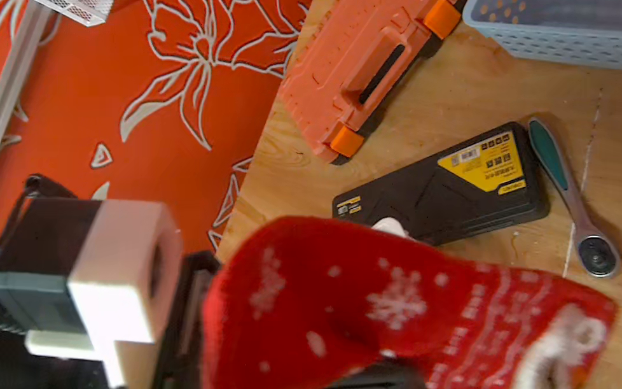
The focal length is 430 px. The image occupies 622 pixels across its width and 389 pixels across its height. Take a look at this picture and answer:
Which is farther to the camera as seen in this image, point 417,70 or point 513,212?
point 417,70

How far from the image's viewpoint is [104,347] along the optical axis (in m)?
0.14

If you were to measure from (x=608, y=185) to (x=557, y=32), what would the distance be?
0.422 feet

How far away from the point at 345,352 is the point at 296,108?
1.822 ft

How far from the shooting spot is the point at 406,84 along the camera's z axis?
0.59 meters

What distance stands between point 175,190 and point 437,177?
51.7 cm

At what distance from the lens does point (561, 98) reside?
436mm

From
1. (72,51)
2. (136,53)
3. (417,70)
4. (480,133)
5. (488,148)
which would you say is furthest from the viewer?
(136,53)

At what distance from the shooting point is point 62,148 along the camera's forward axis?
2.202ft

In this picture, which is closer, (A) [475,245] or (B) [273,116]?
(A) [475,245]

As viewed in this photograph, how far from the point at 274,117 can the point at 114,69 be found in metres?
0.30

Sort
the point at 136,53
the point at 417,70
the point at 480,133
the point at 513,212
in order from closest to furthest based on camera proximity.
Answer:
the point at 513,212
the point at 480,133
the point at 417,70
the point at 136,53

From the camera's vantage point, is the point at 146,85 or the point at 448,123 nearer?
the point at 448,123

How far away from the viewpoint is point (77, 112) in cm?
67.2

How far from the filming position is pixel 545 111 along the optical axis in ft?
1.46

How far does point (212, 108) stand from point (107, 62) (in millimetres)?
208

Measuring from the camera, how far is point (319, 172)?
670 mm

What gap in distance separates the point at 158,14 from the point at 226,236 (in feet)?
1.31

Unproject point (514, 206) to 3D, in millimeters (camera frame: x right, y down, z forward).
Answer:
(184, 8, 416)

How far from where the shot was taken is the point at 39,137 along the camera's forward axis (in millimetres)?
648

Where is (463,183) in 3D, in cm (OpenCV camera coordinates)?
(15.4, -1.3, 45.9)

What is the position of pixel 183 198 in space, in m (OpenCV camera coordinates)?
(-0.255, 0.004, 0.822)

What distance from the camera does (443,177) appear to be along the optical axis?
18.85 inches
